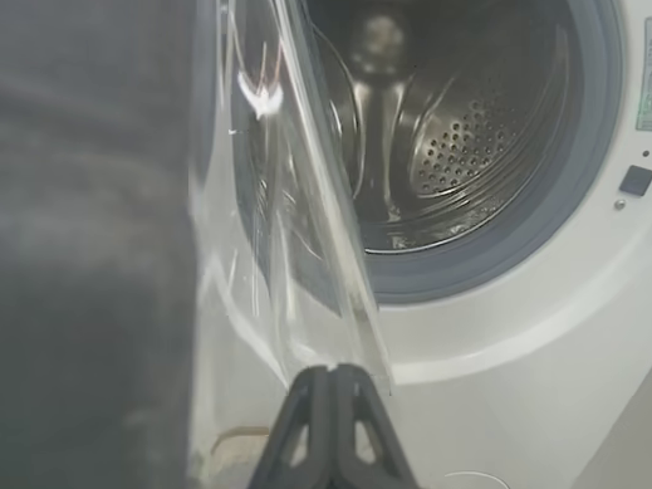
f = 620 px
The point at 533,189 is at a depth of 489 millimetres.
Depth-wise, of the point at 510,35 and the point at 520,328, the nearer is the point at 510,35.
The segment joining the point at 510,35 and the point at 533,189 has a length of 120 millimetres.
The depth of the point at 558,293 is 528 millimetres.
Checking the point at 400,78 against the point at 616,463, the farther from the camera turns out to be the point at 616,463.
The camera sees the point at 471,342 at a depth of 556 millimetres.
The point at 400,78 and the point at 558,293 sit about 228 millimetres from each other.
